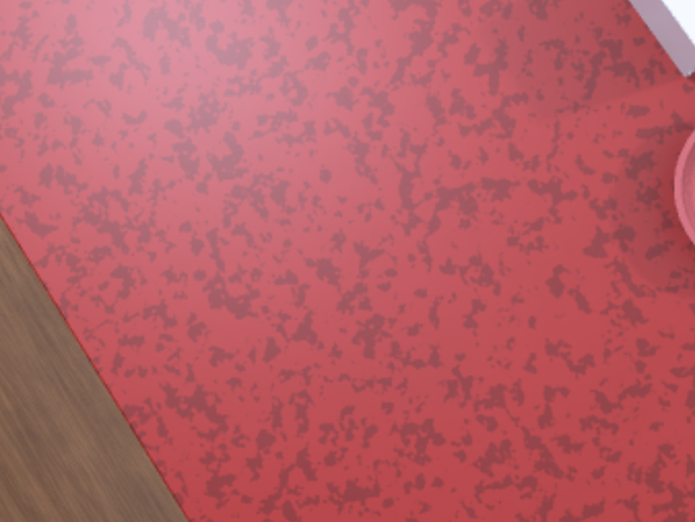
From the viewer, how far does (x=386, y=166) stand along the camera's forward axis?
0.422 m

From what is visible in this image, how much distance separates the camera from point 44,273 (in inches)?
17.82

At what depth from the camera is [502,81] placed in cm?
41.3

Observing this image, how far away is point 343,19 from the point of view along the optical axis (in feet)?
1.399

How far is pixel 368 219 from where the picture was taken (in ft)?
1.390

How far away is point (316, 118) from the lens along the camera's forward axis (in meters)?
0.429

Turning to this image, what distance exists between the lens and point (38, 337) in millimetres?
898

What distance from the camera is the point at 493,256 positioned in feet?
1.355
